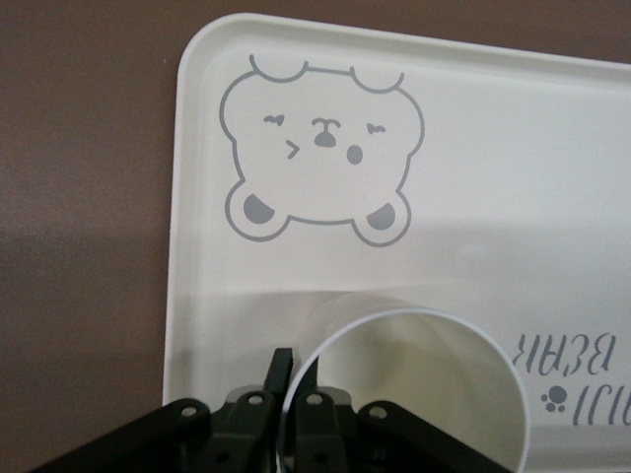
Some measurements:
From where the picture was taken, the spot at (413,232) is about 20.0 centimeters away.
In this photo, of the tray @ (492,168) and the spot at (66,268), the one closer to the camera is the spot at (66,268).
Looking at the spot at (564,262) and the spot at (24,126), what sits nearer the lens is the spot at (24,126).
A string stretched from the tray @ (492,168) to the spot at (321,409) would measure 15.9 centimeters.
From the lens, the spot at (193,166) is about 18.1 centimeters away.
The depth at the cup @ (414,384) is 18.9 centimeters.
The distance from the camera to the spot at (168,116) comes out to 18.4 centimeters.
From the lens, the spot at (321,409) is about 11.4 centimeters away.
